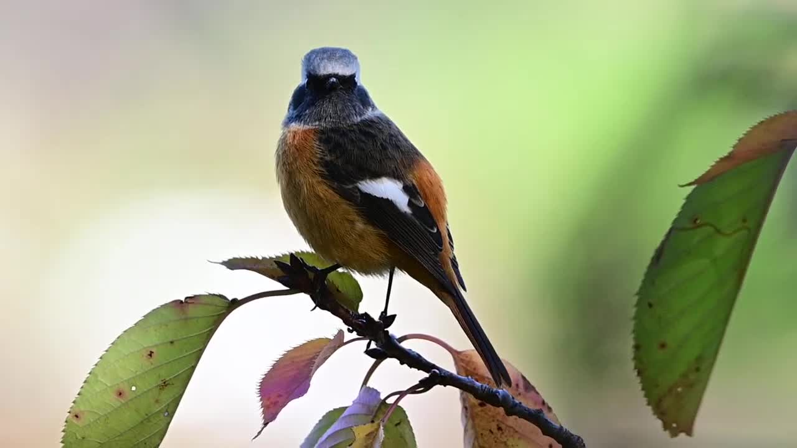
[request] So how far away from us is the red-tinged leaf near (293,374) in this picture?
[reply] around 14.2in
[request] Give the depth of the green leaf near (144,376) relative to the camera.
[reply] around 14.2in
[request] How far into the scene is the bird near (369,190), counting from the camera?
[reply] around 17.5in
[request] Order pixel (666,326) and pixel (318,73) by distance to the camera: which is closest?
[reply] pixel (666,326)
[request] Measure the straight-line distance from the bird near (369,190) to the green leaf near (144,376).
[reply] around 4.7in
